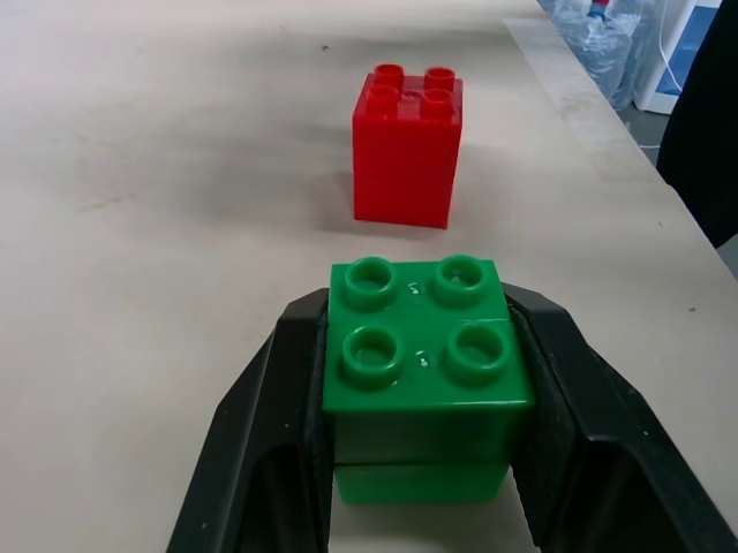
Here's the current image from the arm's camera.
how far is pixel <401, 504> from the red cube located at <407, 148> in real life Answer: About 94 mm, straight-line.
Tell me the distance from the camera to the red cube located at <407, 148>. Answer: I'd estimate 132 mm.
Say the depth of the green cube located at <424, 358>. Answer: Approximately 72 mm.
Now find how far pixel <408, 30> is from the green cube located at <424, 358>. Answer: Straight line: 270 mm.
How far back from the lens is pixel <236, 407>? Answer: Looks like 66 mm.
From the camera's point of view, which is nearer: pixel <408, 30> or pixel <250, 129>? Answer: That's pixel <250, 129>.
closer to camera: pixel <496, 242> or pixel <480, 418>? Answer: Pixel <480, 418> is closer to the camera.
